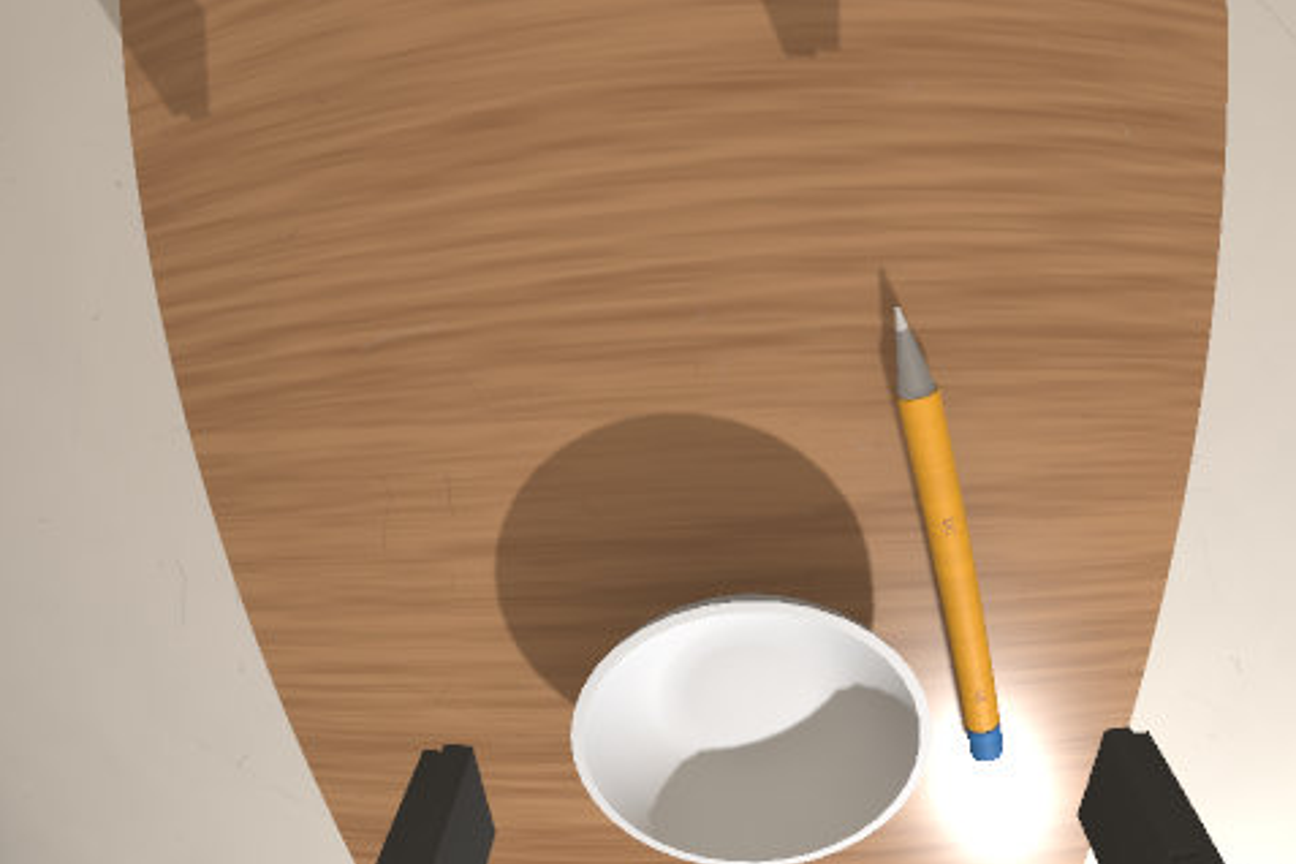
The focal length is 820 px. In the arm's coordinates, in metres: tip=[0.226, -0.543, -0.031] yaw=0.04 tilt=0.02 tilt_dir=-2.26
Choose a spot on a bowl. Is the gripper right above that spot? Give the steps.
Bowl: at (751, 732)
Spot straight below the gripper: (779, 608)
Error right in the image ≈ -0.006 m
Error up in the image ≈ -0.057 m
Image right, in the arm's axes = (cos(yaw), sin(yaw)) = (cos(0.04), sin(0.04)) = (0.999, 0.040)
Image up, in the arm's axes = (-sin(yaw), cos(yaw)) = (-0.040, 0.999)
Move = error right * image right + error up * image up = -0.006 * (0.999, 0.040) + (-0.057) * (-0.040, 0.999) = (-0.004, -0.057) m
New position = tip + move = (0.226, -0.543) + (-0.004, -0.057) = (0.222, -0.600) m
Length of the move = sqrt((-0.004)^2 + (-0.057)^2) = 0.057 m
Lined up (within 0.02 m)? 0.057 >= 0.02, so no
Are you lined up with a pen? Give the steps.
Pen: at (949, 542)
Spot straight below the gripper: (779, 608)
Error right in the image ≈ 0.042 m
Error up in the image ≈ 0.007 m
Image right, in the arm's axes = (cos(yaw), sin(yaw)) = (cos(0.04), sin(0.04)) = (0.999, 0.040)
Image up, in the arm's axes = (-sin(yaw), cos(yaw)) = (-0.040, 0.999)
Move = error right * image right + error up * image up = 0.042 * (0.999, 0.040) + 0.007 * (-0.040, 0.999) = (0.042, 0.009) m
New position = tip + move = (0.226, -0.543) + (0.042, 0.009) = (0.268, -0.534) m
Length of the move = sqrt(0.042^2 + 0.009^2) = 0.043 m
Lined up (within 0.02 m)? 0.043 >= 0.02, so no
